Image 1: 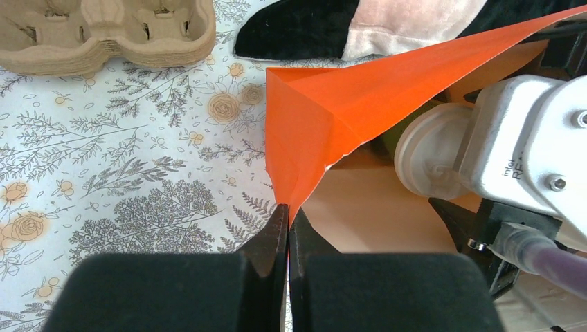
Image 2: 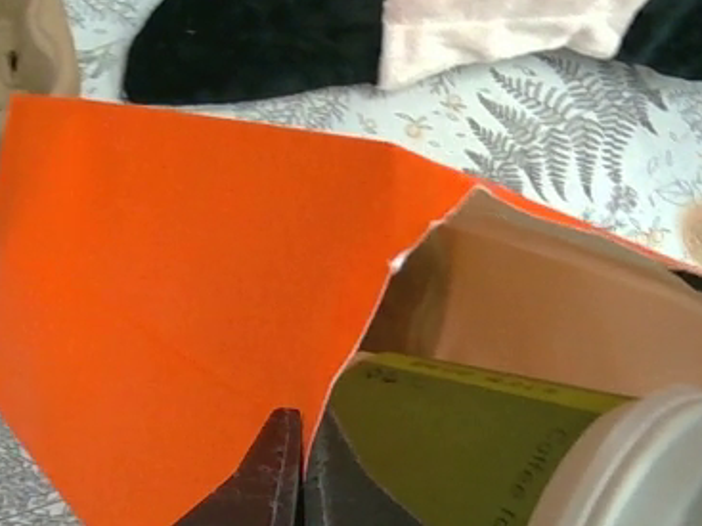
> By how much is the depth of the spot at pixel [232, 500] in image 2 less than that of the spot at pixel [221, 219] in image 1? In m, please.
0.253 meters
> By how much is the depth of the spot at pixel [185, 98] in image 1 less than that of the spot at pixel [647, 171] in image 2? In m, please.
0.166 meters
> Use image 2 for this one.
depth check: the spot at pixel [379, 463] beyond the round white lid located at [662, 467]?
yes
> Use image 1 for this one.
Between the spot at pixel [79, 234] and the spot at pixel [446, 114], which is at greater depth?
the spot at pixel [79, 234]
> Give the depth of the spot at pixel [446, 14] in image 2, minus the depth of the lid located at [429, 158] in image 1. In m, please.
0.213 meters
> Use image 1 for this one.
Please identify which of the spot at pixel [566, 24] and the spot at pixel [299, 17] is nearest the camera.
the spot at pixel [566, 24]
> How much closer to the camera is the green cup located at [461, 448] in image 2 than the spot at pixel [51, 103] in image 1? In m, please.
0.130 meters
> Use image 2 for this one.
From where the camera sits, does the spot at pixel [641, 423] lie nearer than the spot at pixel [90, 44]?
yes
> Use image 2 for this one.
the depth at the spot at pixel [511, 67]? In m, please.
0.527 meters
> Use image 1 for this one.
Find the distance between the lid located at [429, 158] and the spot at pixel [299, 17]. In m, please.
0.236 meters
